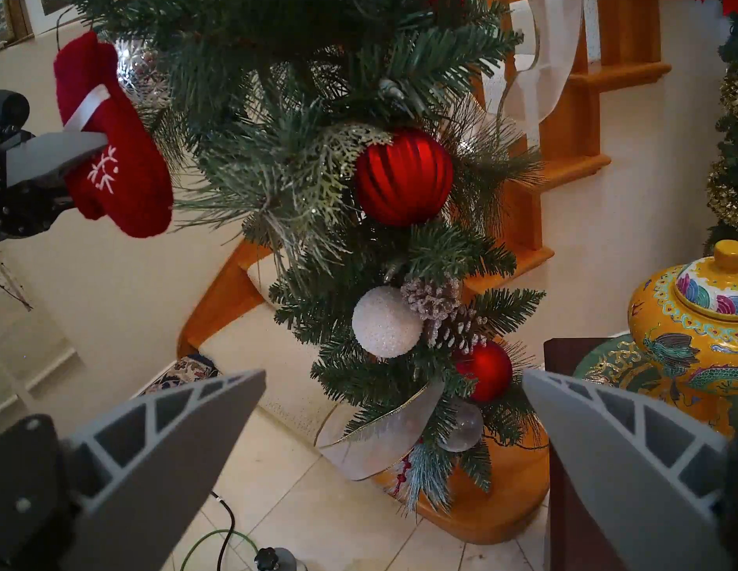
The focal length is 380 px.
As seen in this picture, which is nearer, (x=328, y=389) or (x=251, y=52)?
(x=251, y=52)

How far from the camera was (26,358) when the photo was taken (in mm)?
1221

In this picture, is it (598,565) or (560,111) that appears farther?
(560,111)

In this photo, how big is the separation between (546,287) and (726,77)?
0.65m

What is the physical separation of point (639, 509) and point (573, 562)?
318mm

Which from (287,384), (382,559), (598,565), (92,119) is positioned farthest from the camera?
(287,384)

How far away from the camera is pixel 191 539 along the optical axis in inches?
43.80

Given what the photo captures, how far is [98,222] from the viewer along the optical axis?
1.35 m

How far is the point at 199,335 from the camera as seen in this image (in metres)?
1.74

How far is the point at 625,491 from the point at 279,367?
4.934ft

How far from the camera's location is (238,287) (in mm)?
1805

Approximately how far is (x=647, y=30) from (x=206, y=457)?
1.10 metres

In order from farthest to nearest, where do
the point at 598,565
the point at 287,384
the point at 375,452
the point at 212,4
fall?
the point at 287,384, the point at 375,452, the point at 598,565, the point at 212,4

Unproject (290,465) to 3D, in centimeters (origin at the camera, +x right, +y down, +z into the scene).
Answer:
(-26.7, 60.4, 126.4)

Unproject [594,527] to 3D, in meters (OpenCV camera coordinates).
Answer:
(0.201, 0.220, 0.302)

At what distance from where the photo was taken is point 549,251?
0.90m

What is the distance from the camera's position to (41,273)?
1.23 meters

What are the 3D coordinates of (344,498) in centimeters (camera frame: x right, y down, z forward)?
(-7.6, 63.7, 110.9)

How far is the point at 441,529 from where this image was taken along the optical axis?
3.139 ft

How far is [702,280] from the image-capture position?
26.3cm

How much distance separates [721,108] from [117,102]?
1.20 m

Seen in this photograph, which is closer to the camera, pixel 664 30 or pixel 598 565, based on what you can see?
pixel 598 565

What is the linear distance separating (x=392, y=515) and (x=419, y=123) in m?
1.07
